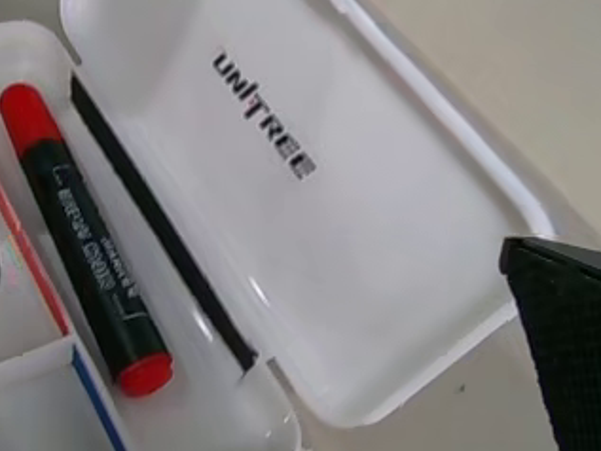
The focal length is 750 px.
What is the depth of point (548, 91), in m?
0.38
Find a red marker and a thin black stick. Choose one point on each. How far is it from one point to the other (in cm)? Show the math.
Red marker: at (84, 235), depth: about 24.2 cm
Thin black stick: at (162, 224), depth: about 26.2 cm
Difference in the image plane: about 2.4 cm
Depth difference = 26.2 - 24.2 = 2.0 cm
Straight-line distance = sqrt(difference in the image plane^2 + depth difference^2) = sqrt(2.4^2 + 2.0^2) = 3.1 cm
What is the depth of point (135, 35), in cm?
28.1
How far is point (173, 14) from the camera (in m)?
0.27
